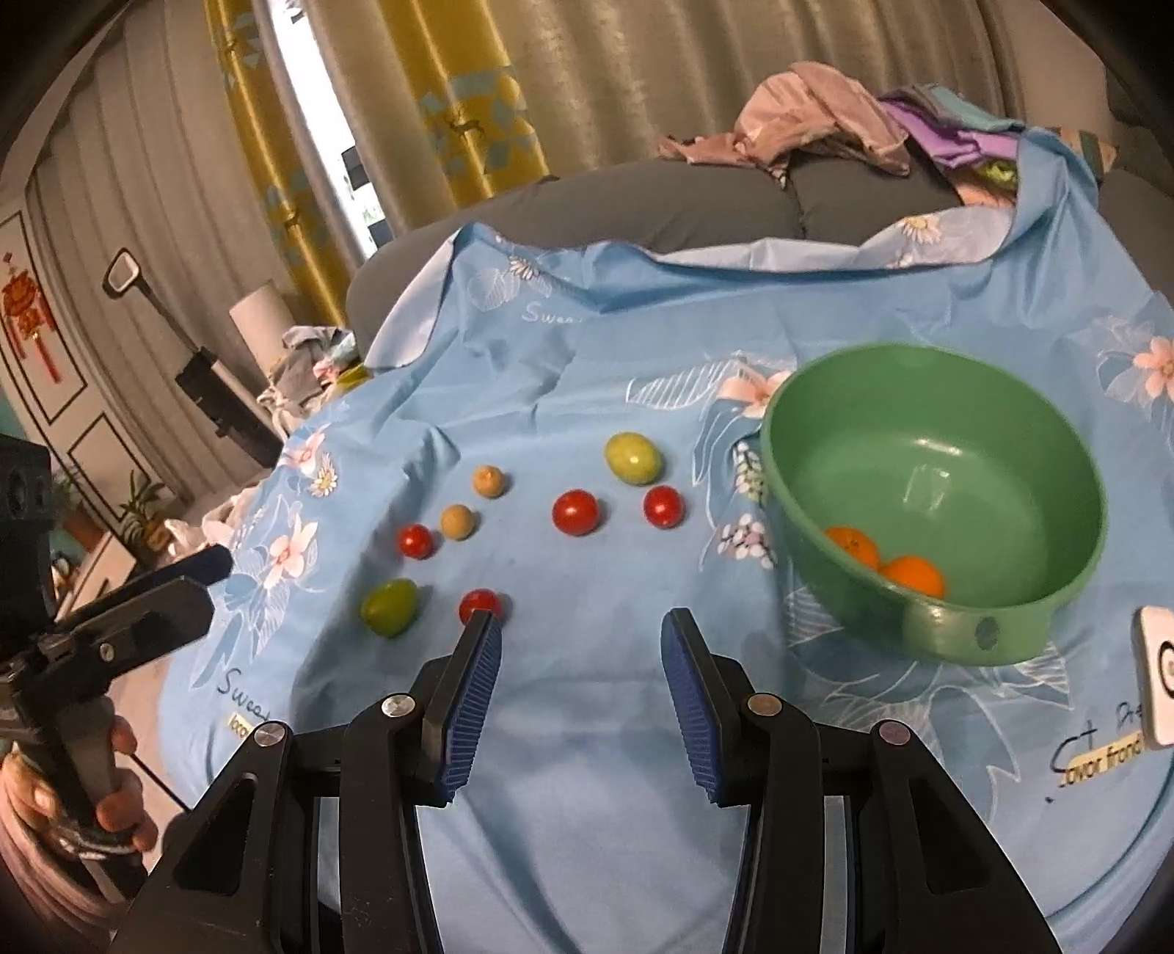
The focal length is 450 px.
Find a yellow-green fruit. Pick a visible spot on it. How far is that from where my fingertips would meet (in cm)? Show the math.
Where the fingertips would meet: pixel (588, 628), depth ≈ 12.9 cm
Yellow-green fruit: pixel (633, 459), depth ≈ 31.5 cm
Ahead = object depth − fingertip depth = 31.5 − 12.9 = 18.6 cm
Right of the fingertips ≈ 3.3 cm
Down from the fingertips ≈ -6.8 cm
Total distance = √(ahead² + right² + down²) = √(18.6² + 3.3² + (-6.8)²) = 20.1 cm
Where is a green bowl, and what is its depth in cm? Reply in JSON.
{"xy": [931, 452], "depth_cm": 24.8}
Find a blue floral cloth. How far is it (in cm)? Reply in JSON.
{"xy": [580, 836], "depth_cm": 16.5}
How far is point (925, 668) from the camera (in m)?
0.168
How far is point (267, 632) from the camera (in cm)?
32.0
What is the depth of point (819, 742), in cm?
6.3
